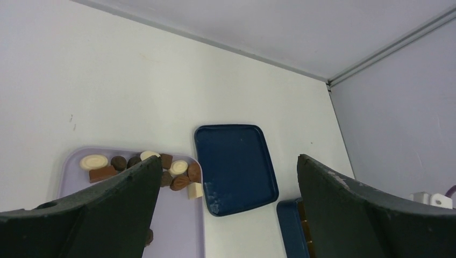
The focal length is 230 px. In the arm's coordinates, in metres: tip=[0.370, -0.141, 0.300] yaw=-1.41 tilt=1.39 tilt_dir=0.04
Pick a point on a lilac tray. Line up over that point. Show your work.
Lilac tray: at (178, 224)
Going straight down, the gripper lands at: (132, 211)
Gap right in the image ≈ 0.078 m
Gap up in the image ≈ -0.016 m
Image right, in the arm's axes = (cos(yaw), sin(yaw)) = (cos(-1.41), sin(-1.41)) = (0.160, -0.987)
Image up, in the arm's axes = (-sin(yaw), cos(yaw)) = (0.987, 0.160)
Move = gap right * image right + gap up * image up = 0.078 * (0.160, -0.987) + (-0.016) * (0.987, 0.160) = (-0.003, -0.080) m
Goal = tip + move = (0.370, -0.141) + (-0.003, -0.080) = (0.367, -0.221) m
Distance to move = sqrt((-0.003)^2 + (-0.080)^2) = 0.080 m
Lined up before moving (within 0.02 m)? 0.080 >= 0.02, so no
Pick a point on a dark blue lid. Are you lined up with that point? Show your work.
Dark blue lid: at (240, 184)
Going straight down, the gripper lands at: (132, 211)
Gap right in the image ≈ 0.207 m
Gap up in the image ≈ 0.070 m
Image right, in the arm's axes = (cos(yaw), sin(yaw)) = (cos(-1.41), sin(-1.41)) = (0.160, -0.987)
Image up, in the arm's axes = (-sin(yaw), cos(yaw)) = (0.987, 0.160)
Move = gap right * image right + gap up * image up = 0.207 * (0.160, -0.987) + 0.070 * (0.987, 0.160) = (0.102, -0.193) m
Goal = tip + move = (0.370, -0.141) + (0.102, -0.193) = (0.472, -0.334) m
Distance to move = sqrt(0.102^2 + (-0.193)^2) = 0.218 m
Lined up (within 0.02 m)? 0.218 >= 0.02, so no
